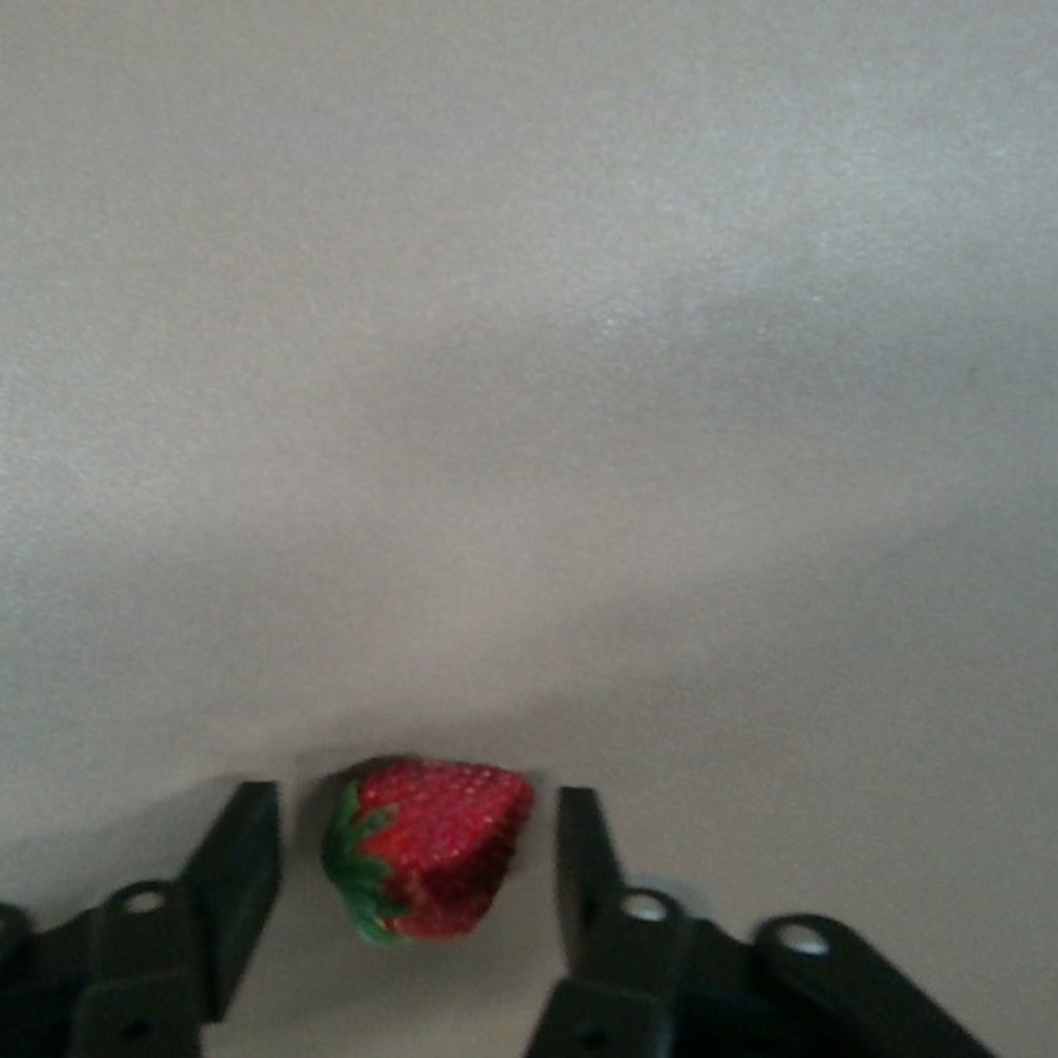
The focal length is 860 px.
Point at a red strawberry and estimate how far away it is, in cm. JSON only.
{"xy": [422, 843], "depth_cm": 14.5}
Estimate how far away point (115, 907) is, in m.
0.114
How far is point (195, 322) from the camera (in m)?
0.149
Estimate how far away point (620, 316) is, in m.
0.156
